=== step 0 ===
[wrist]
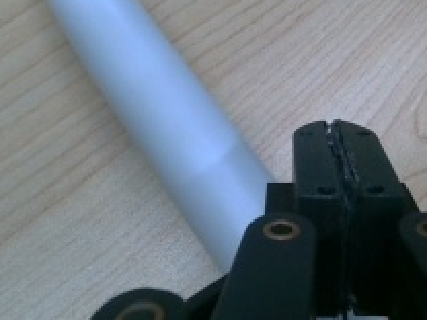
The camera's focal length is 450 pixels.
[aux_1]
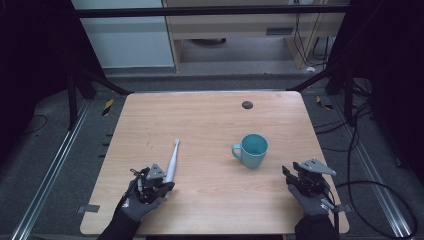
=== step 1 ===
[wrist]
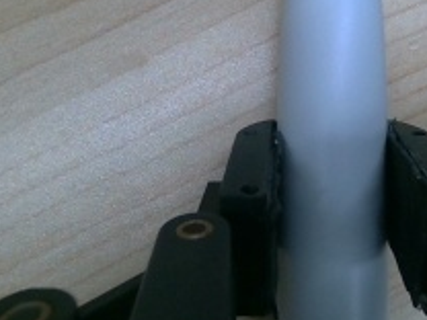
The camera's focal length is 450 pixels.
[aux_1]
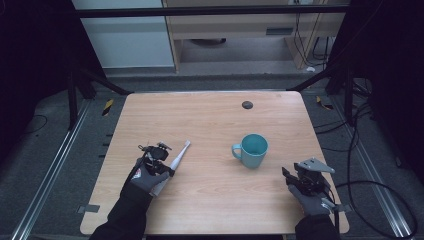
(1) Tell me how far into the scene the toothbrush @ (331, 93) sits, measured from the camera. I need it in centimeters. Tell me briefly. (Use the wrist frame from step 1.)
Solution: Estimated at 8.1 cm.
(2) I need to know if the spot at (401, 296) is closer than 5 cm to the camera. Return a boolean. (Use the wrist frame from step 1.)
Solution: False
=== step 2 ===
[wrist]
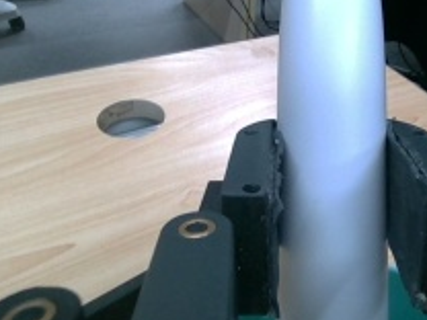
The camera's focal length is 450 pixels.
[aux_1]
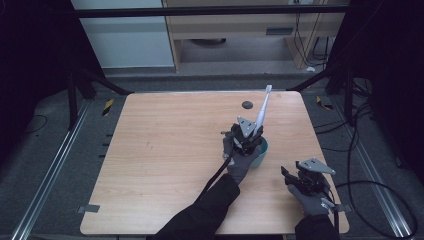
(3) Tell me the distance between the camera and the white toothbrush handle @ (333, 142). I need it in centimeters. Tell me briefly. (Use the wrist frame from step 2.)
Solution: 9.0 cm or so.
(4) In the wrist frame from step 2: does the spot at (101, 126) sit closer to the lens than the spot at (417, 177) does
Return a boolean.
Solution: False
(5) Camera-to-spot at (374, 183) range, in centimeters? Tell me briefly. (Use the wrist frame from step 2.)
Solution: 9.1 cm or so.
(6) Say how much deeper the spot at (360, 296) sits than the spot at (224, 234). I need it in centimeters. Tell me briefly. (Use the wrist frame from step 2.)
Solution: Looks like 2.0 cm.
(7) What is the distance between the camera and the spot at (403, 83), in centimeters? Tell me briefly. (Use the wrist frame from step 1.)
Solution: About 10.8 cm.
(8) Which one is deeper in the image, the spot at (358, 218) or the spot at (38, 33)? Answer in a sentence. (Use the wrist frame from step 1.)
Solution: That's the spot at (38, 33).
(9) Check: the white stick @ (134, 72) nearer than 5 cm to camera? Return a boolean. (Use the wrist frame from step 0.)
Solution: False
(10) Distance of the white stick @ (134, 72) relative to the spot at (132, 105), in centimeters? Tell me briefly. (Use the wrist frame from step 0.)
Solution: Close to 0.9 cm.
